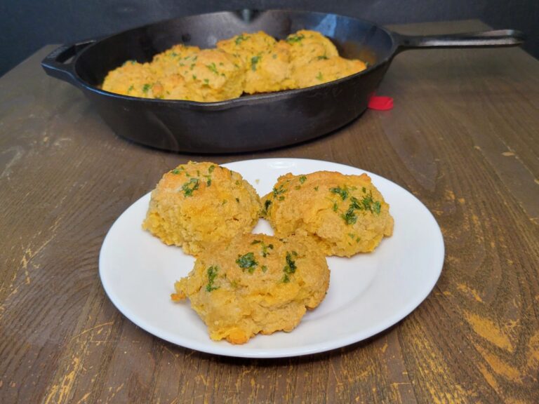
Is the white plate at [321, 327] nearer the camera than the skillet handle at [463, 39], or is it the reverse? the white plate
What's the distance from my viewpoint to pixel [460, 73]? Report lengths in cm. 87.6 centimetres
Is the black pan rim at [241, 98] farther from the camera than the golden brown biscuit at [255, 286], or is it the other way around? the black pan rim
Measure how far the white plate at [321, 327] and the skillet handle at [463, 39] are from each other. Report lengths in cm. 36.5 centimetres
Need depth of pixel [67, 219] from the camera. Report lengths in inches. 24.7 inches
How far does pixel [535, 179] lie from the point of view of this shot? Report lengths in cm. 64.0 centimetres
